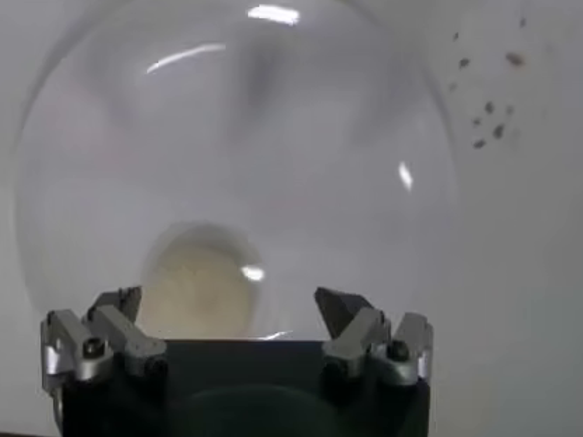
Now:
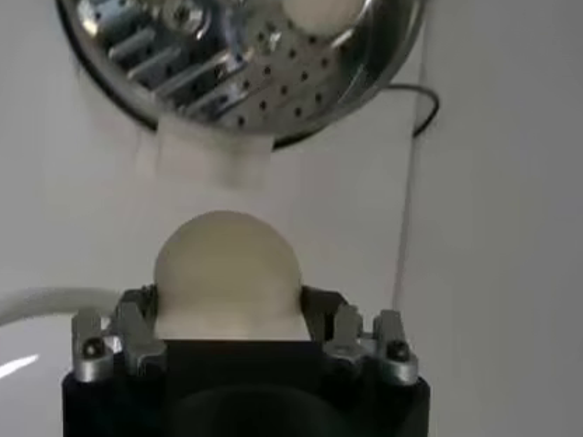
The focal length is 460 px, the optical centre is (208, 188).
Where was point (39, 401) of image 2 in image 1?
[207, 113]
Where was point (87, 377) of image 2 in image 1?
on the gripper
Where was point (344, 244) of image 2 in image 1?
out of view
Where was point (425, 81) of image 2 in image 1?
out of view
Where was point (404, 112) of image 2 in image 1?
out of view
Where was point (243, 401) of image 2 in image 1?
on the gripper
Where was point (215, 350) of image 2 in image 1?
on the gripper
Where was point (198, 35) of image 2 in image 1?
out of view
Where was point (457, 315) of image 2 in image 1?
out of view
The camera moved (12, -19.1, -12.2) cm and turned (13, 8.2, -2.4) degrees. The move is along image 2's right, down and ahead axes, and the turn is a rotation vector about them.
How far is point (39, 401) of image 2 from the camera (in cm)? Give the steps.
Same point in image 1: (207, 113)
Lens distortion: small
Corrected for the turn = (207, 113) rotated by (-13, -8.2, 2.4) degrees = (142, 217)
Shift in y = 217 - 401 = -184 px
Pixels from centre = 217 - 188 = 29 px
Depth = (focal length * move down - pixels from centre * move ahead) / shift = (460 * (-19.1) - 29 * (-12.2)) / (-184) = (-8786 - (-353.8)) / (-184) = -8432.2 / (-184) = 45.8 cm
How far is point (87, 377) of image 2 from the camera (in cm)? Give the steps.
Same point in image 1: it moves with the camera, so can't triangulate
Estimated depth ≈ 14.2 cm
